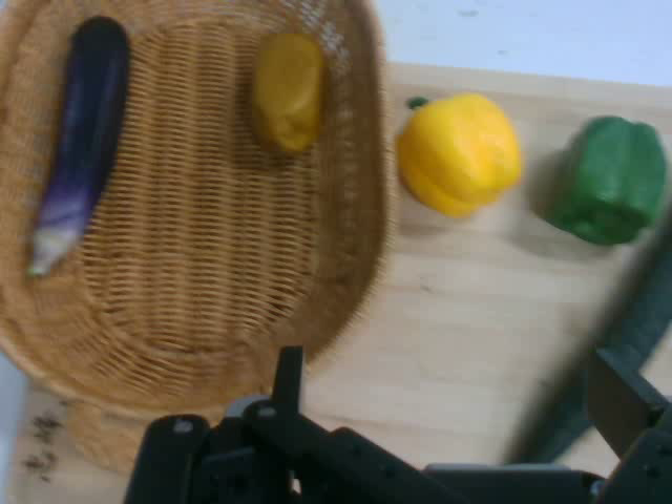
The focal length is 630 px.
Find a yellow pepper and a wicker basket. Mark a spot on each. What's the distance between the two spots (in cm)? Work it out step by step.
Yellow pepper: at (458, 151), depth ~ 41.7 cm
Wicker basket: at (227, 251), depth ~ 44.7 cm
Gap across the image ~ 17.0 cm
Depth gap = 44.7 - 41.7 = 3.0 cm
Distance = sqrt(gap across the image**2 + depth gap**2) = sqrt(17.0**2 + 3.0**2) = 17.3 cm
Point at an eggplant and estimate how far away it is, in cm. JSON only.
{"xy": [99, 58], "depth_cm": 44.9}
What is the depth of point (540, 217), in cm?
47.3
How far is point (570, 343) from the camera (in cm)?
44.2
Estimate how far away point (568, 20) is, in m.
0.541
